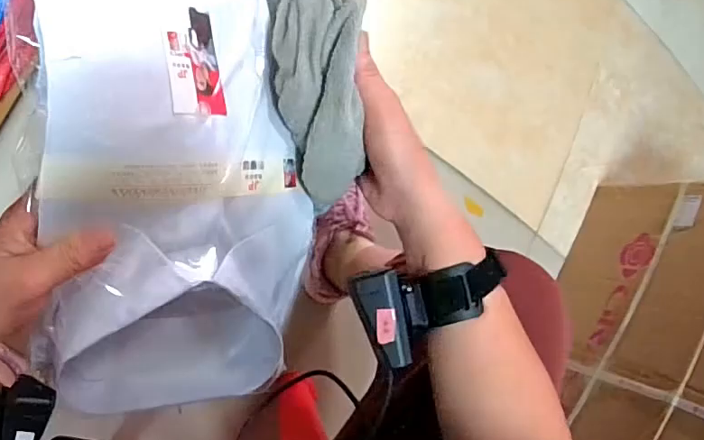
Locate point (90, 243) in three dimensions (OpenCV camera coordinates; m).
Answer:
(-0.145, 0.012, 0.284)

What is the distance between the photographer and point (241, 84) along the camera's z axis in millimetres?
346

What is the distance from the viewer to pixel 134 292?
305 mm

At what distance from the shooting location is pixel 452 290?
362 mm

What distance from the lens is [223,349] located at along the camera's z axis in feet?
1.356

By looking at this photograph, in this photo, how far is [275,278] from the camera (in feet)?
1.260

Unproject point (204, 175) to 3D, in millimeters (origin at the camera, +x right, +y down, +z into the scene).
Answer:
(-85, -26, 316)

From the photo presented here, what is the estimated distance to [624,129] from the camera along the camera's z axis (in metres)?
1.137

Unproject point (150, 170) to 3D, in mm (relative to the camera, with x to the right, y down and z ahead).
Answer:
(-109, -28, 288)

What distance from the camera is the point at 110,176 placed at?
0.274 meters

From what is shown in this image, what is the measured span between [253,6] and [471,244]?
0.223 meters

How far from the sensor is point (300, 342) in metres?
0.815

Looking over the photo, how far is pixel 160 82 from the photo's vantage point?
28.6 cm
